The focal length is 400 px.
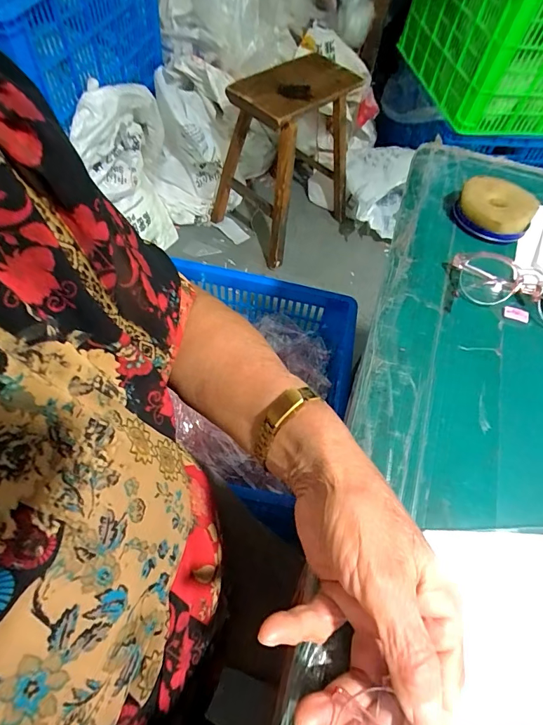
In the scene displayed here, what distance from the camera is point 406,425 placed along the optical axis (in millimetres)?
289

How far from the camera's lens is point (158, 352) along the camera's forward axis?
0.920ft

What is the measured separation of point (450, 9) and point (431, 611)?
1.44 metres

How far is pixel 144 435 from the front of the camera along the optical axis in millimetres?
260

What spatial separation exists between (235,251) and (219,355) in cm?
115.4

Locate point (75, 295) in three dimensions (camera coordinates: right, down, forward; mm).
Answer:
(-98, -34, 199)

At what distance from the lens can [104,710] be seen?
21.2cm

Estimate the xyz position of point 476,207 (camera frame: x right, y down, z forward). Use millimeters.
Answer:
(199, -150, 385)

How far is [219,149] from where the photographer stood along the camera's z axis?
1333 mm

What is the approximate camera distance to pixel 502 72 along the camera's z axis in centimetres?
117.8

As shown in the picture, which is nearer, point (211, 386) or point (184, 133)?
point (211, 386)

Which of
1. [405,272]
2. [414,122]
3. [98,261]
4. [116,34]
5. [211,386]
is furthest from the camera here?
[414,122]

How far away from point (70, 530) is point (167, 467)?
79 mm

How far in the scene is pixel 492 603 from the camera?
0.759 ft

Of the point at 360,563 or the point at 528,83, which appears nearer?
the point at 360,563

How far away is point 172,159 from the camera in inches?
50.45

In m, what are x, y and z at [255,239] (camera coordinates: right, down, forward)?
(-0.057, -0.426, 1.378)

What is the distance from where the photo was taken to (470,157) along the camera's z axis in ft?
1.53

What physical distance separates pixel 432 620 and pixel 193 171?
1.40 metres

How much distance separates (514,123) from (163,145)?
1.10 metres

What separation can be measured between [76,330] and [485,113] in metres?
1.43

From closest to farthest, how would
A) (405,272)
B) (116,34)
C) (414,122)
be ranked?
(405,272) → (116,34) → (414,122)
